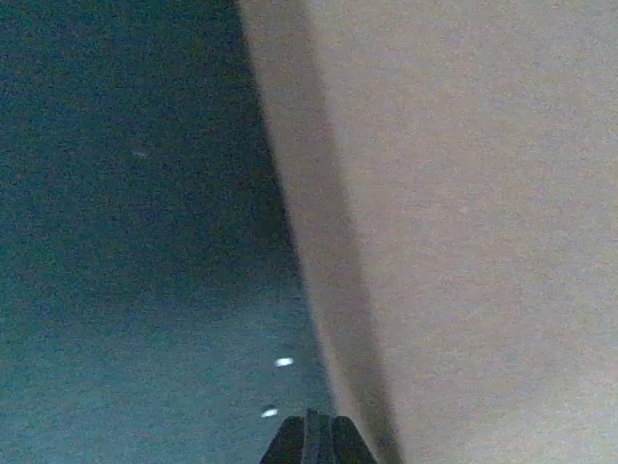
How far does point (x=358, y=174) sit from point (x=104, y=272)?
[A] 4 cm
[B] 7 cm

B

Work out how far point (x=93, y=434) is from the camera's viewpoint.
[A] 12 cm
[B] 27 cm
[C] 6 cm
[D] 58 cm

A

What's the length of the vector from point (x=25, y=266) to point (x=386, y=143)?
[A] 29 cm
[B] 9 cm
[C] 16 cm
[D] 53 cm

B

In the actual world, point (x=392, y=272) is how far from point (x=93, y=434)?
[A] 8 cm
[B] 15 cm
[C] 5 cm

A

From the camera, how far is point (x=104, y=272)?
[A] 2 cm
[B] 3 cm
[C] 6 cm
[D] 12 cm

D

What's the range from the camera to point (x=9, y=427)?
[A] 12 cm
[B] 49 cm
[C] 24 cm

A

What is the depth value of point (x=386, y=143)?
[A] 6 cm
[B] 13 cm

B

22 cm — is point (x=392, y=272) closer than that to the camera?
[A] No
[B] Yes

B

